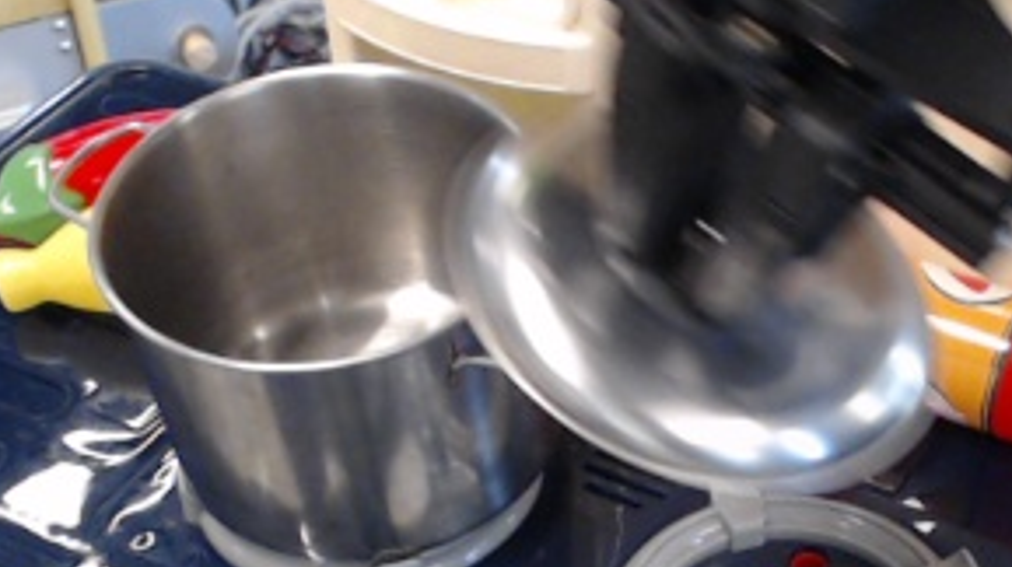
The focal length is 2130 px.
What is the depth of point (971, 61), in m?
0.326
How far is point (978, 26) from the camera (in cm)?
33.1
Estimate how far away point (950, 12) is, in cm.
33.1
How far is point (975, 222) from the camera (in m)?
0.337
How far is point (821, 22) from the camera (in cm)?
32.2
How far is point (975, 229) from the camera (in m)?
0.338
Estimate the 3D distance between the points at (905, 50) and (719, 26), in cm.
3.6
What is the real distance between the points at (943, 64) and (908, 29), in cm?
0.8
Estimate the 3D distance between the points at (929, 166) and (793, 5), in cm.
3.4
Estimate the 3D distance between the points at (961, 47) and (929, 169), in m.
0.020
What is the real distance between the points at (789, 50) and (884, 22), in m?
0.023
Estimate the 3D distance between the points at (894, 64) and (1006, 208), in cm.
3.0
